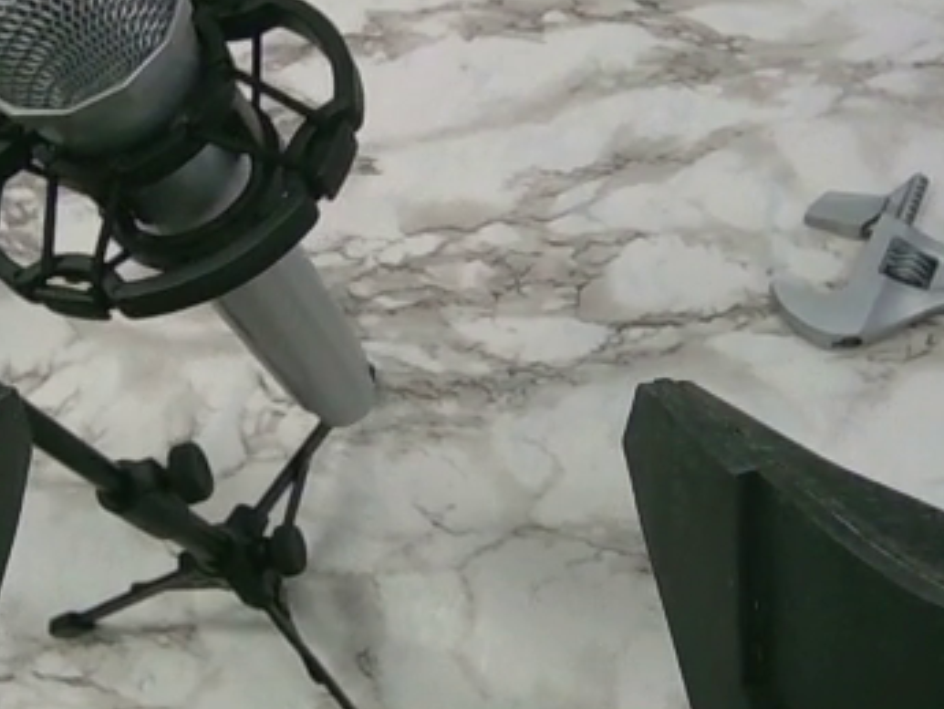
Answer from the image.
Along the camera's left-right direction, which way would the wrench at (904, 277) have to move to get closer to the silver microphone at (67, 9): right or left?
left
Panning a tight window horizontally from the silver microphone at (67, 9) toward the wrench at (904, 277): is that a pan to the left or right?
right
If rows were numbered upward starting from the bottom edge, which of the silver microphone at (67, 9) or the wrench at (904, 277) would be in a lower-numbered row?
the wrench
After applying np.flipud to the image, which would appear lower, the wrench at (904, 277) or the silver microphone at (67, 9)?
the silver microphone
